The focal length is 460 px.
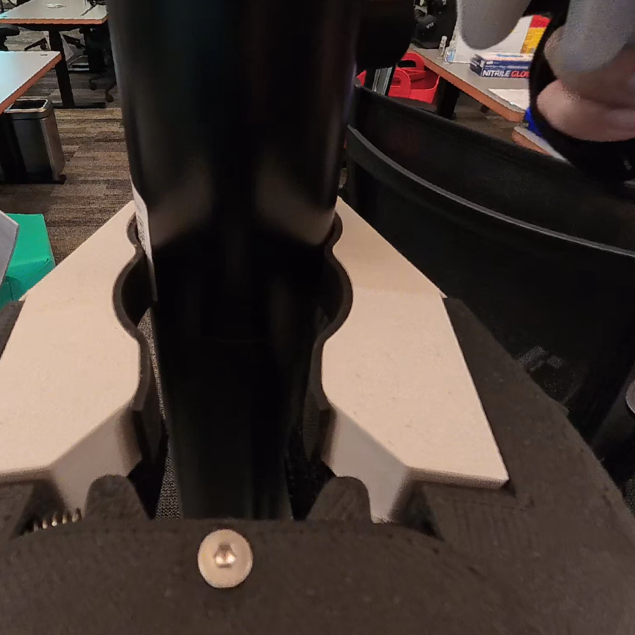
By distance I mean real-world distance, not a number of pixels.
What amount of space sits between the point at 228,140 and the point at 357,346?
0.144ft

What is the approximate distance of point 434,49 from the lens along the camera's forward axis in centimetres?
198.0

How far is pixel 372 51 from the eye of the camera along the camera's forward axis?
0.091 m

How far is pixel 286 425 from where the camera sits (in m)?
0.151

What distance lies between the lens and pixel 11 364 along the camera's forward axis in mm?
73

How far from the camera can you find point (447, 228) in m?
0.633

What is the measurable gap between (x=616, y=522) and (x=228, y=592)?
49 millimetres

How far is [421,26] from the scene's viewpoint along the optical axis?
77.84 inches

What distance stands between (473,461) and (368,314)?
0.101 ft

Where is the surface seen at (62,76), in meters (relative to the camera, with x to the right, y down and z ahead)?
(-1.923, -1.816, 2.900)

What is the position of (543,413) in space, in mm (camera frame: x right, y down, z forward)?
(33, 13, 80)

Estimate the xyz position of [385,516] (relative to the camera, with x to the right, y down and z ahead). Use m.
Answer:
(0.009, 0.028, 0.076)

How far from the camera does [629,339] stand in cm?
57.2

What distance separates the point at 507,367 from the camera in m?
0.087

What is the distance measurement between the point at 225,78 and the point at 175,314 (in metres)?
0.061

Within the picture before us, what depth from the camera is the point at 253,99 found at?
7.3 cm
